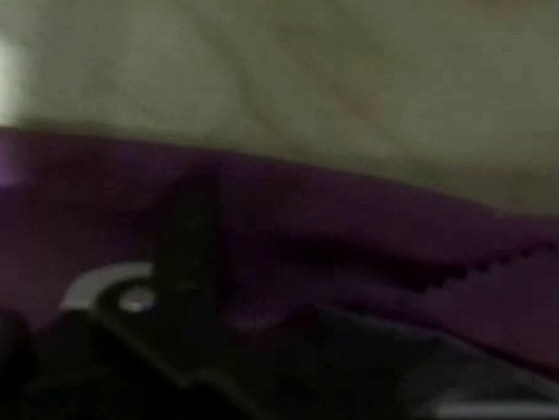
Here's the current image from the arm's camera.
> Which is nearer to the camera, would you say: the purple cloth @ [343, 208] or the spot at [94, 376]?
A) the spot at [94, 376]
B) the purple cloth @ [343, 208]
A) the spot at [94, 376]
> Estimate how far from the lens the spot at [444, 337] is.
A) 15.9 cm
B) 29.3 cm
A) 15.9 cm
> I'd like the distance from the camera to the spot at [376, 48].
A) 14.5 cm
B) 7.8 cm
A) 14.5 cm
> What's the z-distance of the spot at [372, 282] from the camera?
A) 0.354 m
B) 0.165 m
B) 0.165 m
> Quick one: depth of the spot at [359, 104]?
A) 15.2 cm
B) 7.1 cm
A) 15.2 cm
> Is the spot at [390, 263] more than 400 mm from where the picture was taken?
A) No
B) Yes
A) No
